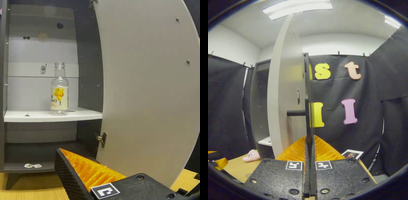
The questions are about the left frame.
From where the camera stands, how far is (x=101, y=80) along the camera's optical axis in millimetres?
574

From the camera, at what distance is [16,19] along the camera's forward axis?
0.600m

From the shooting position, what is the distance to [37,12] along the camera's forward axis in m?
0.653

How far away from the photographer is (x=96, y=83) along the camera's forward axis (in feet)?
2.020

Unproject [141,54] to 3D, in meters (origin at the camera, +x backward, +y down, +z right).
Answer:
(-0.380, -0.117, 0.112)

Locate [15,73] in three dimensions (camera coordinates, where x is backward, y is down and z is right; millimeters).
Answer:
(-617, -132, -363)

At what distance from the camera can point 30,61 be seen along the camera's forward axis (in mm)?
648

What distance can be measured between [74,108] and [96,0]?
51.9 cm

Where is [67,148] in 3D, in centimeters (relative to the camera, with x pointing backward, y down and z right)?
(-65.8, 23.6, -12.2)

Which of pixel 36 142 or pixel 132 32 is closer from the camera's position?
pixel 132 32

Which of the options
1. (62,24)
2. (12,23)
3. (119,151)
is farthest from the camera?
(62,24)

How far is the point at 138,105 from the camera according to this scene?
399 mm

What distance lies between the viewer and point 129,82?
0.431 metres

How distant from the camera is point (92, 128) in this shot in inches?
24.06

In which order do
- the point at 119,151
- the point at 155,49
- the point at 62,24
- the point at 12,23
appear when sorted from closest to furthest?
1. the point at 155,49
2. the point at 119,151
3. the point at 12,23
4. the point at 62,24

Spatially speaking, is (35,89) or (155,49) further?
(35,89)

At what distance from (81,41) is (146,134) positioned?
547 mm

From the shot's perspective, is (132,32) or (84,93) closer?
(132,32)

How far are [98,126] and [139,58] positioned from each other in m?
0.298

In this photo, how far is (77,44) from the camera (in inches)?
29.29

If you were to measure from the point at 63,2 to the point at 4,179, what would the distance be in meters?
0.950

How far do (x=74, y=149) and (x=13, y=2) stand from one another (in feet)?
2.713

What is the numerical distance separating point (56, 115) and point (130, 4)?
0.437 metres
